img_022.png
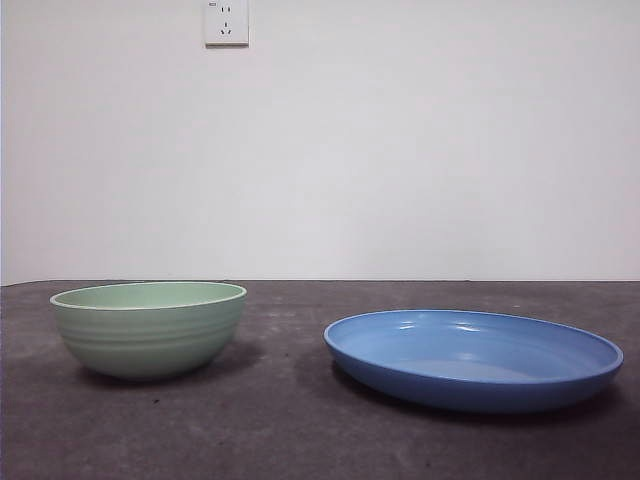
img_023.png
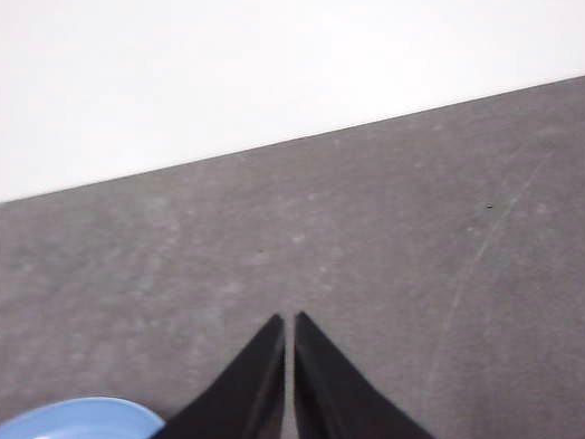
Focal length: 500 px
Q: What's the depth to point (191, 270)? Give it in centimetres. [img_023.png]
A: Approximately 51.0 cm
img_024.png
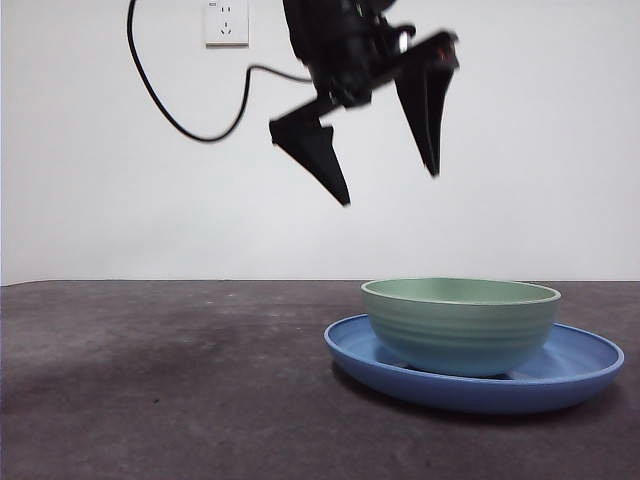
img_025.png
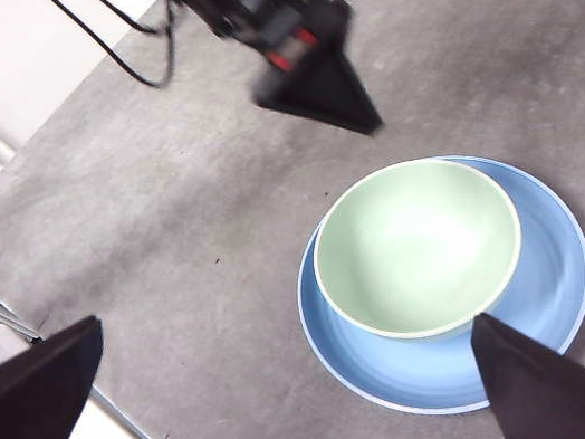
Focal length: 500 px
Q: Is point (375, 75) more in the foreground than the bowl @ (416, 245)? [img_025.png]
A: No
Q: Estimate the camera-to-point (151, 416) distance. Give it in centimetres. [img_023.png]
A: Approximately 32.5 cm
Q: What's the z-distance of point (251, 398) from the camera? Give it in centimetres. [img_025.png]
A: Approximately 38.6 cm
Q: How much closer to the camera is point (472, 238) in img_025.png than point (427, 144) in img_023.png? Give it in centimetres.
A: 25.8 cm
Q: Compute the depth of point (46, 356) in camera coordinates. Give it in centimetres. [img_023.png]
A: Approximately 44.6 cm
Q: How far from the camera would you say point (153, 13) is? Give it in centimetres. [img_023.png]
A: Approximately 64.2 cm
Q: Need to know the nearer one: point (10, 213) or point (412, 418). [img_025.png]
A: Point (412, 418)
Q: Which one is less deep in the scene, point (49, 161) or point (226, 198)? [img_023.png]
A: Point (226, 198)
